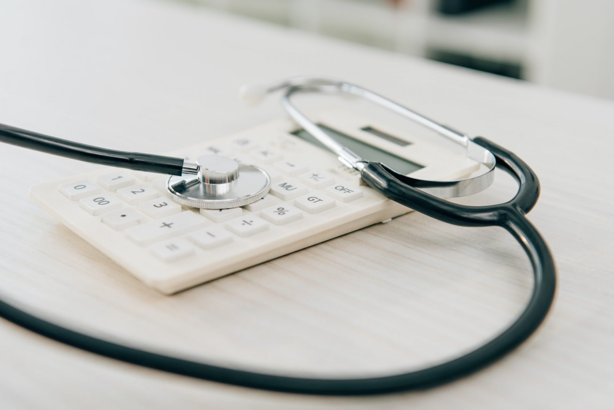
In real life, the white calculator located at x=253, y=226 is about 16.9 centimetres long.
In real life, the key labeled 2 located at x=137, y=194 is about 1.8 centimetres long.
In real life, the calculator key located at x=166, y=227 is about 3.2 centimetres long.
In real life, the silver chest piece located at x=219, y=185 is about 4.5 centimetres long.
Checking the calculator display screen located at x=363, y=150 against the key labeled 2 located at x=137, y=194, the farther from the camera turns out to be the calculator display screen.
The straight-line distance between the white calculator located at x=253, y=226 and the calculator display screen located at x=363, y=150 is 10.9 centimetres.
